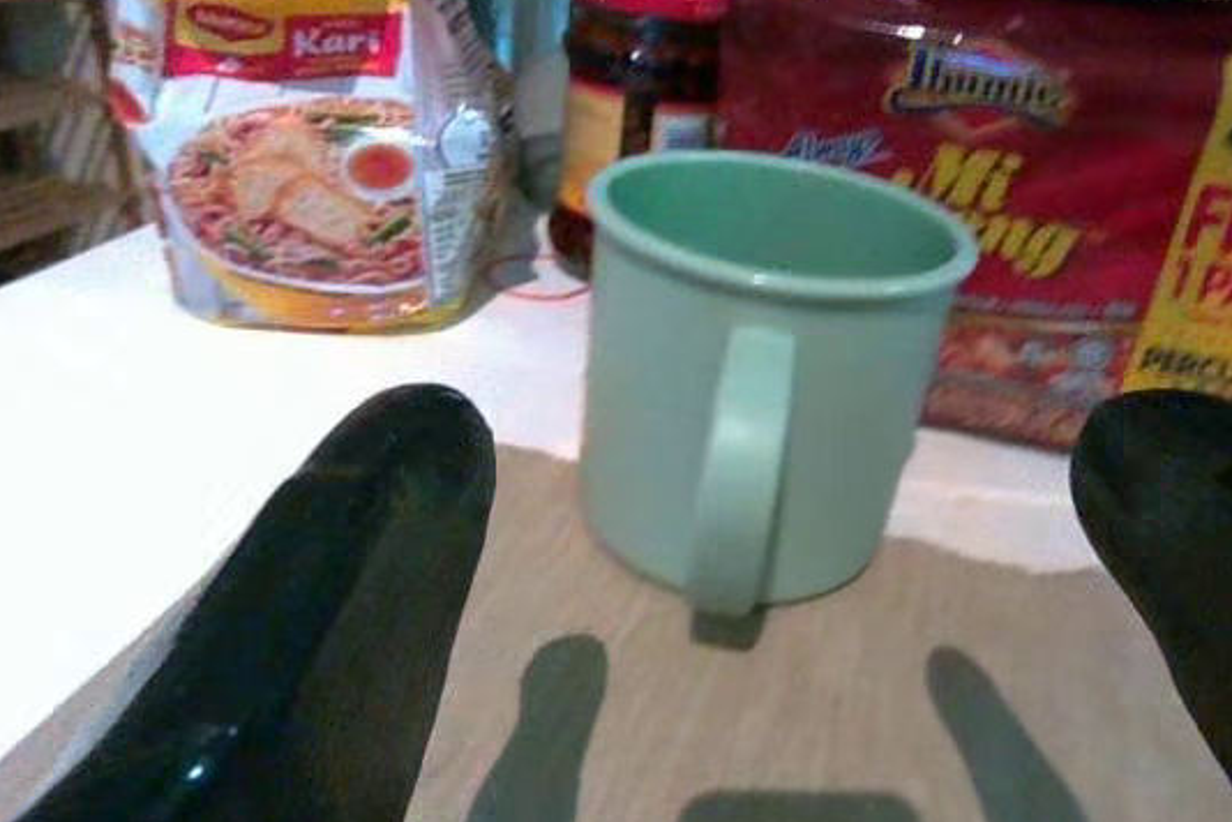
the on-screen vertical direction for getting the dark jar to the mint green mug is down
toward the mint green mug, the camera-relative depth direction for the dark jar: closer
